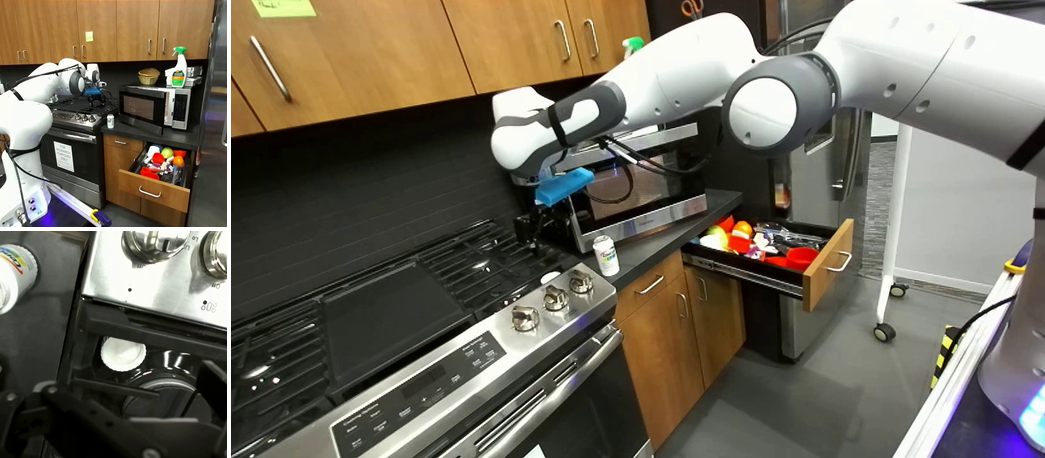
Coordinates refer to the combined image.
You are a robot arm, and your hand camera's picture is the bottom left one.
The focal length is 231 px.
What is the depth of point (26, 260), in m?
0.233
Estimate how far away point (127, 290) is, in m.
0.205
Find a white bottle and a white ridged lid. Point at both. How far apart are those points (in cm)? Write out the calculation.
White bottle: pixel (20, 272), depth ~ 20.5 cm
White ridged lid: pixel (123, 355), depth ~ 25.9 cm
Difference across the image ~ 12.4 cm
Depth difference = 25.9 - 20.5 = 5.4 cm
Distance = sqrt(difference across the image**2 + depth difference**2) = sqrt(12.4**2 + 5.4**2) = 13.5 cm
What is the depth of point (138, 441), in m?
0.073
